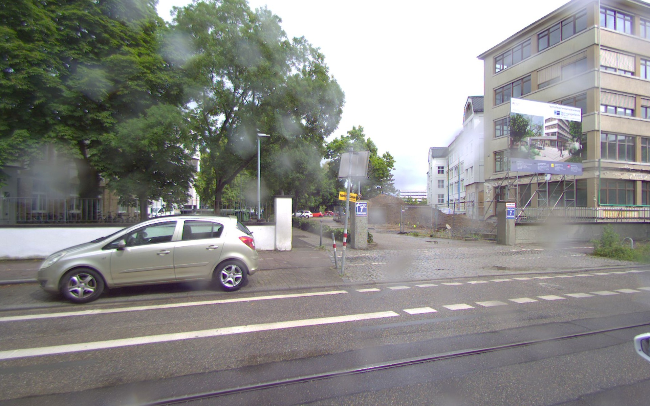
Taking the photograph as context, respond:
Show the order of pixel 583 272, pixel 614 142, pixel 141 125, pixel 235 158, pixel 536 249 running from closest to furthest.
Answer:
pixel 583 272 → pixel 536 249 → pixel 141 125 → pixel 235 158 → pixel 614 142

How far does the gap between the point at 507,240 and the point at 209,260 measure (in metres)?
13.8

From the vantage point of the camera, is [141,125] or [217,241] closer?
[217,241]

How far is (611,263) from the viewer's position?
1049cm

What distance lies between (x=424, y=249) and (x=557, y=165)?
10138 millimetres

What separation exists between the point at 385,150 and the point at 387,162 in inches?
66.0

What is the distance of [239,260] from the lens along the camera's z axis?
262 inches

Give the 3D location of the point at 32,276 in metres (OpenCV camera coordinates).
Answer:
(-8.48, 1.96, 9.59)

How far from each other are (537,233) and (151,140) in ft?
62.4

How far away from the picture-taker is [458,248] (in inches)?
518

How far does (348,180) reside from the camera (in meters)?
8.47

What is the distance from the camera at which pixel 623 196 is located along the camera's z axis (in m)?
38.6

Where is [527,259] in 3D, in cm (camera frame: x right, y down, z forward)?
(664, 173, 1105)

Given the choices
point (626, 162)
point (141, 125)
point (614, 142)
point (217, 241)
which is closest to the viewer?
point (217, 241)

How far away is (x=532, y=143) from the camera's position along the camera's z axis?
16.8m

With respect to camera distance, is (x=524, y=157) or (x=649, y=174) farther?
(x=649, y=174)

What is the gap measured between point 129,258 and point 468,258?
32.1 feet

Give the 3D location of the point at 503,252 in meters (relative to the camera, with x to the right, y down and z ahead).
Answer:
(6.65, 1.70, 12.60)

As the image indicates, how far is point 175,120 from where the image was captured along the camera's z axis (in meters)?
15.5

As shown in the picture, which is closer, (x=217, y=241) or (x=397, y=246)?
(x=217, y=241)

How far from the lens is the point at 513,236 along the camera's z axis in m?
15.7

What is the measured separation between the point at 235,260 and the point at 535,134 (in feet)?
54.7

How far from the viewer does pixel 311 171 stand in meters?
19.6
